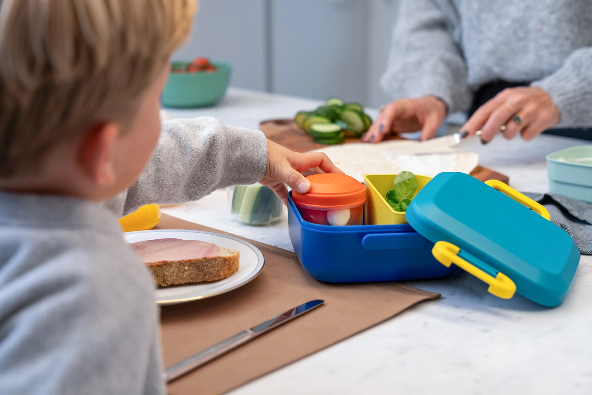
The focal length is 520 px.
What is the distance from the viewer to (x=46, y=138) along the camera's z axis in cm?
36

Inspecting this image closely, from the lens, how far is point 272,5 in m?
3.66

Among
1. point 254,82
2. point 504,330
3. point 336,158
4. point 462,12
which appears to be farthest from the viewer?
point 254,82

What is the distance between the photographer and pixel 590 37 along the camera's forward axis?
5.09 ft

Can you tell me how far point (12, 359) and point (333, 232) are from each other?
0.38 metres

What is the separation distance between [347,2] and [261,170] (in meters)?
3.37

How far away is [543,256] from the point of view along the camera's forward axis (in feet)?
2.09

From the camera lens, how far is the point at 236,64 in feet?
12.0

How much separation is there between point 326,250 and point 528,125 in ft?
3.21

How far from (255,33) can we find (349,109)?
90.0 inches

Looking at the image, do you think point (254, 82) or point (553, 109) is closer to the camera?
point (553, 109)

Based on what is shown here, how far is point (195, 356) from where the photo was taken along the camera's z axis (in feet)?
1.73

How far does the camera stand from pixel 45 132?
1.18ft

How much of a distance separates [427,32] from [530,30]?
0.35 m

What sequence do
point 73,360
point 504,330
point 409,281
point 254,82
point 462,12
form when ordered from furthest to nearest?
point 254,82, point 462,12, point 409,281, point 504,330, point 73,360

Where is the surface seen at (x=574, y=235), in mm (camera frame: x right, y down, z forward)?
(446, 61, 828)

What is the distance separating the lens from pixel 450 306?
0.66 metres

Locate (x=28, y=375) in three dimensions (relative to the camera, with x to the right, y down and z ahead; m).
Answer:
(-0.20, 0.13, 0.38)

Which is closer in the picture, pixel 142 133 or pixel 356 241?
pixel 142 133

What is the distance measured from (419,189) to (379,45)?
10.9 ft

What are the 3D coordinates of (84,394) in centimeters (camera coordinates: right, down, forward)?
(-15, 14, 38)

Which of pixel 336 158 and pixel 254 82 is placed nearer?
pixel 336 158

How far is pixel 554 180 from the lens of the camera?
102 centimetres
